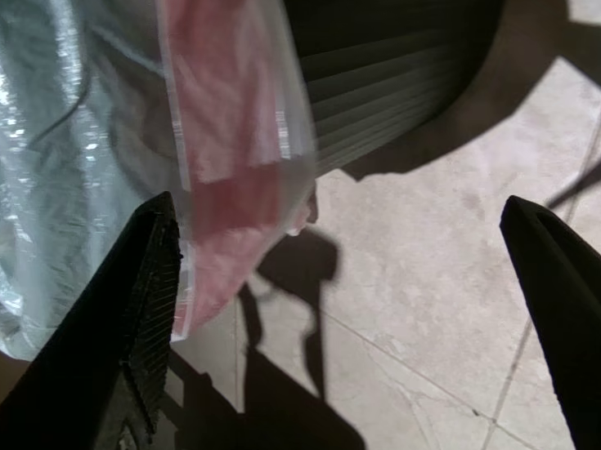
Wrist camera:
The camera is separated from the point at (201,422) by 80.9 cm.
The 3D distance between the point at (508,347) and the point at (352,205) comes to 15.8 cm.
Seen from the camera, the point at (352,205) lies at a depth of 42.7 cm.
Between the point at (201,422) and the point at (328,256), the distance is 47.4 cm.
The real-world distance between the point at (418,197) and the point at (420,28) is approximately 15.3 cm.
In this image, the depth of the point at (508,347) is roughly 36.8 cm.
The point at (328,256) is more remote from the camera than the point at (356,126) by 20.7 cm.
